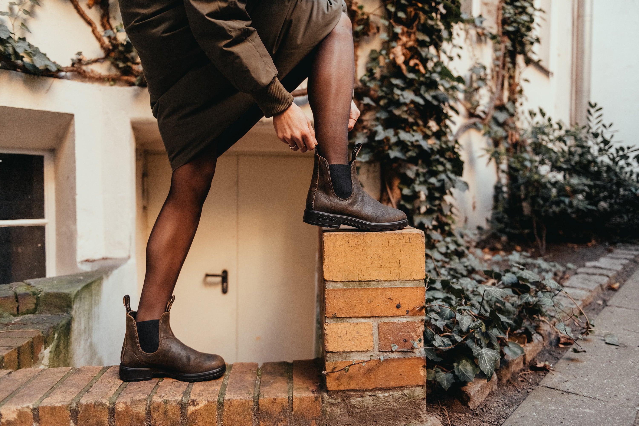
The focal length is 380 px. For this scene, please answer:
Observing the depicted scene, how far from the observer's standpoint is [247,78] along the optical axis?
0.90 m

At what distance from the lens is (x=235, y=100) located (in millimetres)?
1056

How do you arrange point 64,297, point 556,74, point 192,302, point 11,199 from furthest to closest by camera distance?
point 556,74 > point 192,302 > point 11,199 > point 64,297

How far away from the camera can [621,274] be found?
2.61m

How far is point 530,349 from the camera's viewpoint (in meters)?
1.49

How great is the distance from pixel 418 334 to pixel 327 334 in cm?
26

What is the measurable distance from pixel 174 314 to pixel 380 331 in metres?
2.01

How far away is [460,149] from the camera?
2.69 m

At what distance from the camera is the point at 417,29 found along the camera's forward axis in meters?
2.20

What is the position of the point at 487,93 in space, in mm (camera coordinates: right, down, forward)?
(1633, -1159, 3664)

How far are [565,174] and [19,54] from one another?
13.8 feet

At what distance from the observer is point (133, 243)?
6.39 feet

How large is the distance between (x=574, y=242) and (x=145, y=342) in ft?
13.0

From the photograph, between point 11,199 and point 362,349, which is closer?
point 362,349

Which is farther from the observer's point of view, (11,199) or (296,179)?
(296,179)

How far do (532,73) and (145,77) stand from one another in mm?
4595

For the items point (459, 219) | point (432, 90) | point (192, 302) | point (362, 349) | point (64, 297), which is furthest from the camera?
point (459, 219)

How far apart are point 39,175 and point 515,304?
235cm

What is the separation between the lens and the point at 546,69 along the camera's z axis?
4.74 m

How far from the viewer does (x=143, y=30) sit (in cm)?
101

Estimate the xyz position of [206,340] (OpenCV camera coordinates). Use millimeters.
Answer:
(-789, 890, 2645)

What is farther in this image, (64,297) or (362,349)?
(64,297)

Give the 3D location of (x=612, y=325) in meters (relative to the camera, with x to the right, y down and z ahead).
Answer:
(1.38, 0.53, 1.77)
